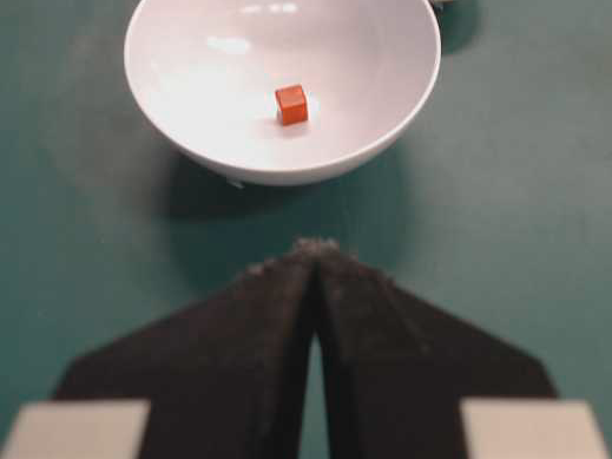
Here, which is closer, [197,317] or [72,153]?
[197,317]

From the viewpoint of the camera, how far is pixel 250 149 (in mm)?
350

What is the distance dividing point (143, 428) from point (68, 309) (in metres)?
0.255

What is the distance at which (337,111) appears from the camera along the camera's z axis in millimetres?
365

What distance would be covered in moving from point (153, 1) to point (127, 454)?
0.957 ft

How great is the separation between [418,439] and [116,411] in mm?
31

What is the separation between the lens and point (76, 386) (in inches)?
3.21

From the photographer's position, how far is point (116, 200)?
0.351 m

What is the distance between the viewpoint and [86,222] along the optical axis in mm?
343

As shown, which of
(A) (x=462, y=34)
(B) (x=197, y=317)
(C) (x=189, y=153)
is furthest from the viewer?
(A) (x=462, y=34)

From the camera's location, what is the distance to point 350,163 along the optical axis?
0.942 feet

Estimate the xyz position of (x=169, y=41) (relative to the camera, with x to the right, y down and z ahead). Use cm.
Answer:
(-6.2, -8.5, 34.1)

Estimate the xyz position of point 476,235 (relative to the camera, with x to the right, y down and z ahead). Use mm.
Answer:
(77, 3, 336)

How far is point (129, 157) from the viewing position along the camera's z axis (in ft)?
1.205

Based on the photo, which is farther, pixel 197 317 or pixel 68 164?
pixel 68 164

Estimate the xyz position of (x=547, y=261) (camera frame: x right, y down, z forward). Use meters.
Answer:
(0.106, 0.014, 0.327)

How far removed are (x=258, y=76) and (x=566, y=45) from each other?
0.567 ft

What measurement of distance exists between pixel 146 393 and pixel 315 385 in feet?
0.714

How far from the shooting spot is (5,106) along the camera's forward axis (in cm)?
39.0

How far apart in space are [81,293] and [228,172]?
0.086 meters

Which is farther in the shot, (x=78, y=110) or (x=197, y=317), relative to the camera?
(x=78, y=110)

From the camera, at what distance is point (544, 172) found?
14.09 inches

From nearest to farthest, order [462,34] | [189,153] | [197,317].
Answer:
[197,317], [189,153], [462,34]
